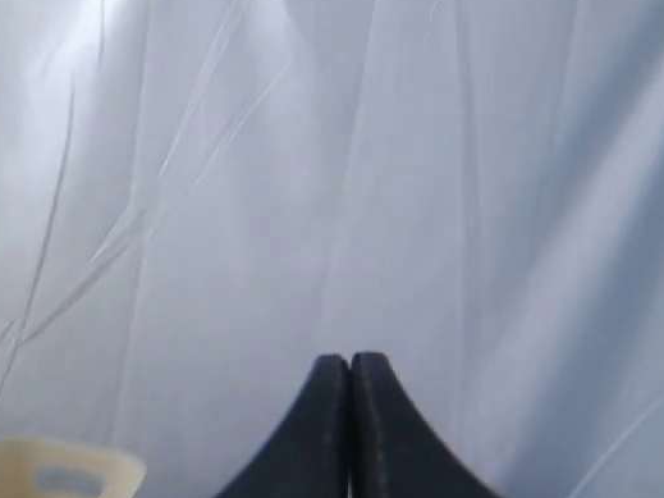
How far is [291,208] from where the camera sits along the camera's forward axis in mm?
842

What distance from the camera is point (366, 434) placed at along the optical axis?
3.48 inches

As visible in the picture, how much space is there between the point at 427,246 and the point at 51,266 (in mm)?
512

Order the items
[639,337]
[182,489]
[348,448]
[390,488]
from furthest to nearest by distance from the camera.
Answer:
1. [182,489]
2. [639,337]
3. [348,448]
4. [390,488]

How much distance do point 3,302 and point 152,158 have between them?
288 millimetres

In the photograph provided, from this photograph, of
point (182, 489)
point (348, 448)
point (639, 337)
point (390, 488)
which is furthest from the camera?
point (182, 489)

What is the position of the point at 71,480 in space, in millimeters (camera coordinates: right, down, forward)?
(-286, 254, 714)

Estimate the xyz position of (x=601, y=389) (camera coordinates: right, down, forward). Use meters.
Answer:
(0.342, 0.178, 0.800)

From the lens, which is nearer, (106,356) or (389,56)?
(389,56)

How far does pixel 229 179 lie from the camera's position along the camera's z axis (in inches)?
33.47

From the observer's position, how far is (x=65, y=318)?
0.88 m

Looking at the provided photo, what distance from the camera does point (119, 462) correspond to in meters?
0.69

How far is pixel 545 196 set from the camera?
0.80m

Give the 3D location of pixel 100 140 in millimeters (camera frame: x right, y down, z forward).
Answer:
(-315, -148, 868)

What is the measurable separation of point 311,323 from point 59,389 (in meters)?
0.36

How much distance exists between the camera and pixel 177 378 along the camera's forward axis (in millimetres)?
865

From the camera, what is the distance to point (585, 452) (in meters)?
0.81

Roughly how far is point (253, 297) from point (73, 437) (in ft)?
1.02

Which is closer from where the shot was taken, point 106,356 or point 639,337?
point 639,337

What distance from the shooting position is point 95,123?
0.87 metres

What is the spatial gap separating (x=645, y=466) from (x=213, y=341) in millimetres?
577

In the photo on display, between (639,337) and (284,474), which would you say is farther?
(639,337)

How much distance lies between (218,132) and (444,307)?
0.38m
